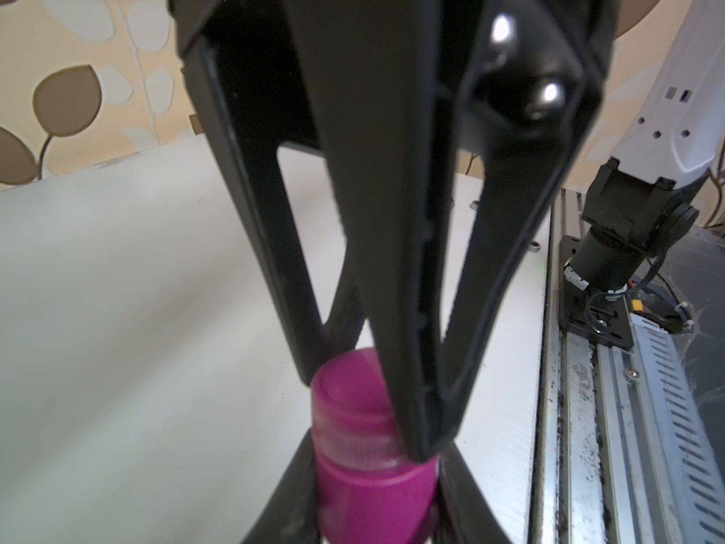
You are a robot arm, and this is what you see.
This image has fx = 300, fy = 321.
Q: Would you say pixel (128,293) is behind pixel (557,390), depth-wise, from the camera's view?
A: Yes.
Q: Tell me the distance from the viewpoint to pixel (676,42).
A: About 8.9 inches.
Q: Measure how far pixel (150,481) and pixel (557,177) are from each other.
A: roughly 10.5 inches
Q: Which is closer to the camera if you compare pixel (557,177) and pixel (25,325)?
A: Pixel (557,177) is closer.
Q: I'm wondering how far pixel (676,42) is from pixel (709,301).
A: They're about 12.5 inches apart.
